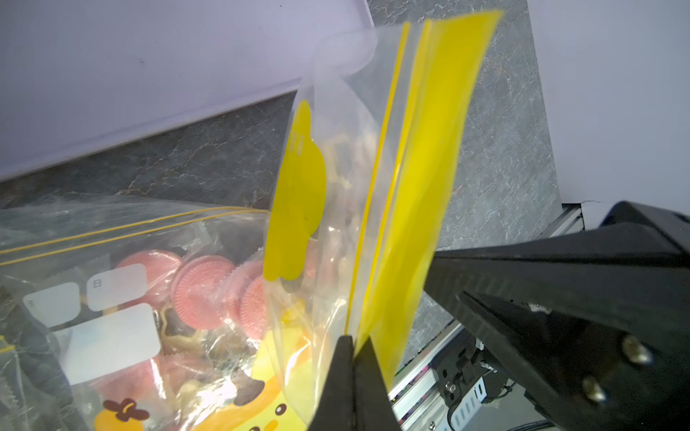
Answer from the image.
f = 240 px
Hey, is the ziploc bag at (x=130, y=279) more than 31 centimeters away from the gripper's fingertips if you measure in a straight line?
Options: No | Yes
No

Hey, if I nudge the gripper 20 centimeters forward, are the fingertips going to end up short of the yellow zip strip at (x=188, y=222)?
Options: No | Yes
No

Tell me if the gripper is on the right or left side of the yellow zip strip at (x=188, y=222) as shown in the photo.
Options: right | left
right

